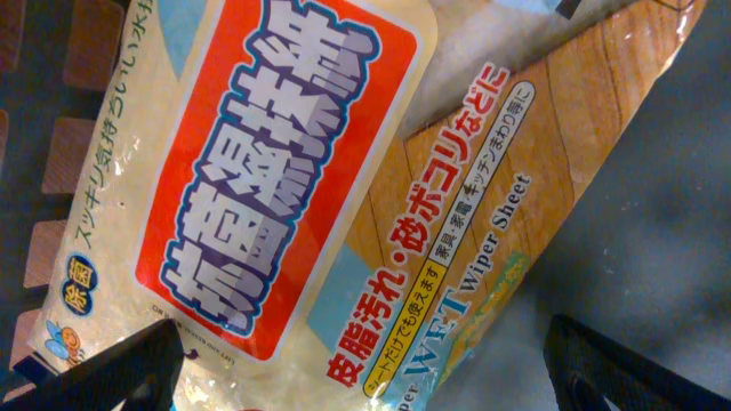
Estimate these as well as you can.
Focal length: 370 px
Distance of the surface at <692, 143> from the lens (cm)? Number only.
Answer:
8
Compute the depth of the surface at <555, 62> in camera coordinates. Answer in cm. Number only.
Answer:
7
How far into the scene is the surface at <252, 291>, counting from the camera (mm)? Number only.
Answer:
92
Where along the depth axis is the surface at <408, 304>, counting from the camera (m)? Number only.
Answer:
0.09
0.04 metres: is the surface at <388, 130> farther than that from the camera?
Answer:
Yes
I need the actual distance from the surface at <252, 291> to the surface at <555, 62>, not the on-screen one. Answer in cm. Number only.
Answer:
9
